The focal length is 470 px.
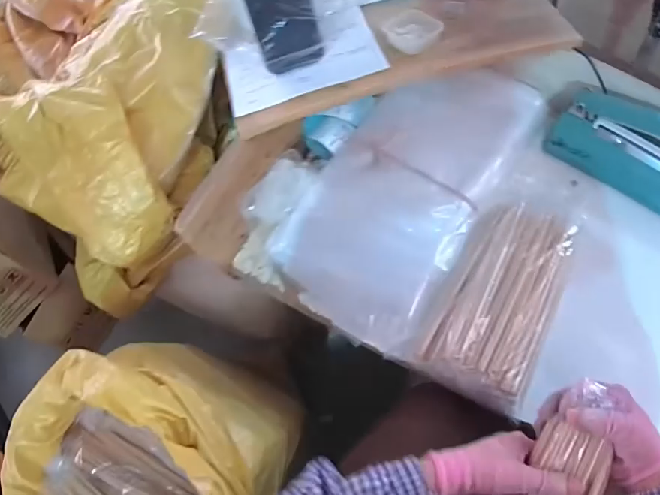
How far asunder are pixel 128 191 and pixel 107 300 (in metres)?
0.258

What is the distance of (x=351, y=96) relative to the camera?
60.1 cm

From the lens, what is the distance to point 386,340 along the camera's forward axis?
56.8 centimetres

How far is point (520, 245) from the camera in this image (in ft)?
1.832

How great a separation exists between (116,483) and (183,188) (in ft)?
1.545

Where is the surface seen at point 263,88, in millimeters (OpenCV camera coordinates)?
(-96, -217, 608)

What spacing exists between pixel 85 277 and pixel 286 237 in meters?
0.479

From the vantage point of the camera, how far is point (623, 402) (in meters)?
0.334

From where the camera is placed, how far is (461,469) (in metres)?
0.354

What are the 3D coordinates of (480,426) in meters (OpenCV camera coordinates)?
(0.196, 0.237, 0.558)

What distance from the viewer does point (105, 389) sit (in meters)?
0.450

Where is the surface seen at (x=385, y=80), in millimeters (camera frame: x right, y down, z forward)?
(67, -226, 596)

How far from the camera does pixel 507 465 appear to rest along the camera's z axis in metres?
0.346

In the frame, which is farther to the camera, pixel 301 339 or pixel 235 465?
pixel 301 339

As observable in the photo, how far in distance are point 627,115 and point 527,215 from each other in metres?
0.225

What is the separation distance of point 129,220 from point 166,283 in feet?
0.785

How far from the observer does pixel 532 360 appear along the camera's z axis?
513mm

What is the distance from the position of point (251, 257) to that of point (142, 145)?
0.269m

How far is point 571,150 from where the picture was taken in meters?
0.628
